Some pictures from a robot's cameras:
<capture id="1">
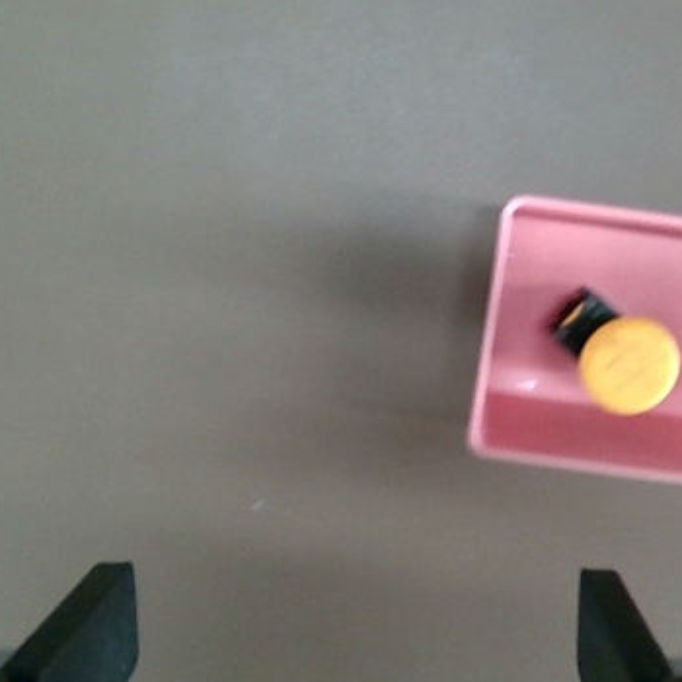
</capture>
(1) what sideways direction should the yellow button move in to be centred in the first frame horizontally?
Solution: left
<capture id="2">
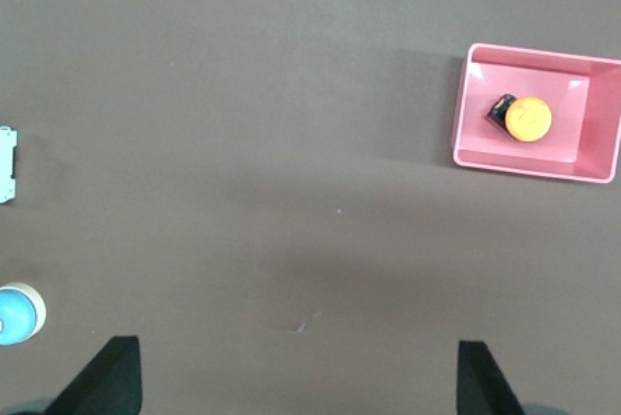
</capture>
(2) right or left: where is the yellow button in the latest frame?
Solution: right
